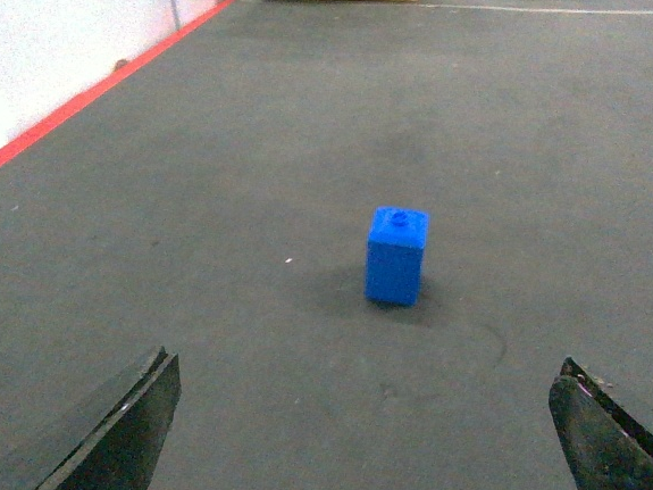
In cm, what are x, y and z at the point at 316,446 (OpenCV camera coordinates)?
(-0.7, 13.6, 30.7)

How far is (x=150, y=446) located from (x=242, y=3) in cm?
146.5

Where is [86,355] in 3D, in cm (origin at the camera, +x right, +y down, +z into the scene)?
(-19.4, 8.9, 37.1)

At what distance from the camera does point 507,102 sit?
748mm

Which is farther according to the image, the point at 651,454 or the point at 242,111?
the point at 242,111

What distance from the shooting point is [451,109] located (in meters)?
0.729

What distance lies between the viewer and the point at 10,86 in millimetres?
691

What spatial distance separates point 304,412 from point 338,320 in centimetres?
8.9

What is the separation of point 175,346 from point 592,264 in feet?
1.281

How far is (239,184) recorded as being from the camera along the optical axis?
0.566 metres

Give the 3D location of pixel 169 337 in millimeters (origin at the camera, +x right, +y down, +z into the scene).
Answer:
(-130, 77, 382)

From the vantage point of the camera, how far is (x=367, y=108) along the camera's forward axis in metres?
0.738

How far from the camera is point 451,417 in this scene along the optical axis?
0.319 metres

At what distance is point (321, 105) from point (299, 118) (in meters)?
0.062

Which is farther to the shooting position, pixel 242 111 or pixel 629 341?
pixel 242 111

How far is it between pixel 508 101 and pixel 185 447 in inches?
27.62

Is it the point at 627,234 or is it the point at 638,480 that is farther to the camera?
the point at 627,234

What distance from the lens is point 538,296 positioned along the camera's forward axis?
40.6 centimetres

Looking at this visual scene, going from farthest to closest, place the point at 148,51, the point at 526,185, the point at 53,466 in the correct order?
the point at 148,51
the point at 526,185
the point at 53,466

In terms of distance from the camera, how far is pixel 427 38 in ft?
3.395

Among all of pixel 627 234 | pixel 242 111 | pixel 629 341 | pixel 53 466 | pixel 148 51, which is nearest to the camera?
pixel 53 466

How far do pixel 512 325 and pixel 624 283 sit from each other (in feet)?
0.416

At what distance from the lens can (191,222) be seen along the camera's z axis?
506mm
